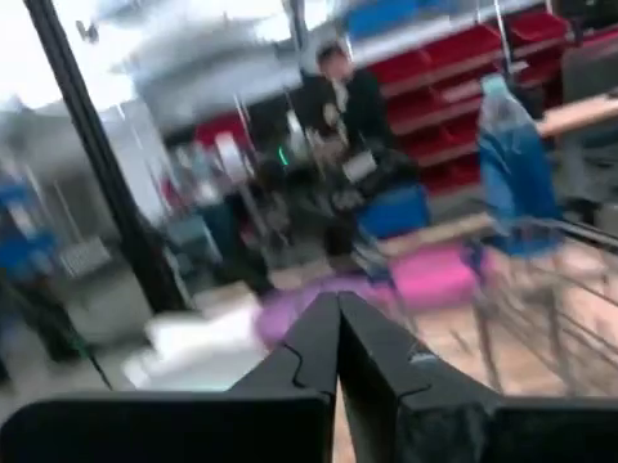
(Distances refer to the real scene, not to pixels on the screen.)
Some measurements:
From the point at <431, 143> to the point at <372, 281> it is 3225 millimetres.
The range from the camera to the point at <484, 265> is 570 millimetres.
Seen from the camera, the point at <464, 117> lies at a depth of 3528 millimetres.
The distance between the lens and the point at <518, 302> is 479 millimetres.
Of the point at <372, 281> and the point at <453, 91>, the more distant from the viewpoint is the point at <453, 91>.
